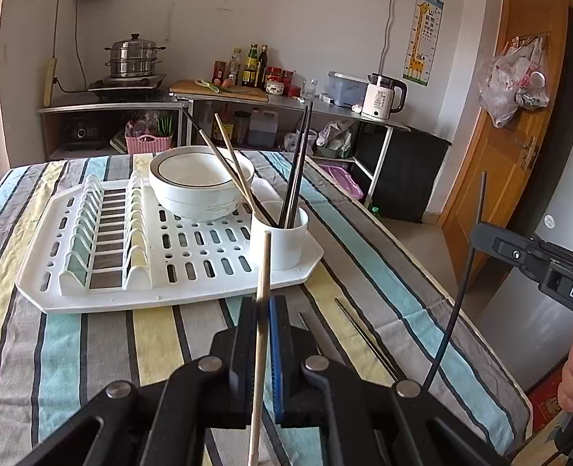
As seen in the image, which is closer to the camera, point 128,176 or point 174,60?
point 128,176

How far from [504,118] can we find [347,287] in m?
1.482

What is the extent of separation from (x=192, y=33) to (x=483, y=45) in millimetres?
1870

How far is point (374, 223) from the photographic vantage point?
1.735 ft

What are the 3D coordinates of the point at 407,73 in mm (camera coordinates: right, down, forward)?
(840, -1060, 1669)

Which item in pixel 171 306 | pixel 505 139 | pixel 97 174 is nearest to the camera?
pixel 171 306

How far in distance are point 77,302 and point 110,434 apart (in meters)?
0.266

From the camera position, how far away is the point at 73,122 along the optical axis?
109.7cm

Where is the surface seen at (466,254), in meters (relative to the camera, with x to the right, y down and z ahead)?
(1.123, 0.138, 1.595)

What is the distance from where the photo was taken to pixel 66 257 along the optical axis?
0.263 m

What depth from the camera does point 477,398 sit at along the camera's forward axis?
0.253 meters

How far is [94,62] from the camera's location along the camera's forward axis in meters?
1.203

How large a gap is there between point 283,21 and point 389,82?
0.689 meters

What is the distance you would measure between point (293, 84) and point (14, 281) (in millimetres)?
1673

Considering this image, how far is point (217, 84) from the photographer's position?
125.8cm

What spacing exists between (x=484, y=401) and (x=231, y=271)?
353 millimetres

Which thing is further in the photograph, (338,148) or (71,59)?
(338,148)

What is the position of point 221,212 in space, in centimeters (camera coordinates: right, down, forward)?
(-8.8, -2.8, 39.6)

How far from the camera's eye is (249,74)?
1.463 meters

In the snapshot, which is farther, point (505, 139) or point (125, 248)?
point (505, 139)

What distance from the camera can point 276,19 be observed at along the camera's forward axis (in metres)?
1.343

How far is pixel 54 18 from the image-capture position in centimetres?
73.9

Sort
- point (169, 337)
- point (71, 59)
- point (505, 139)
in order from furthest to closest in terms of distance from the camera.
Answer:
1. point (505, 139)
2. point (71, 59)
3. point (169, 337)
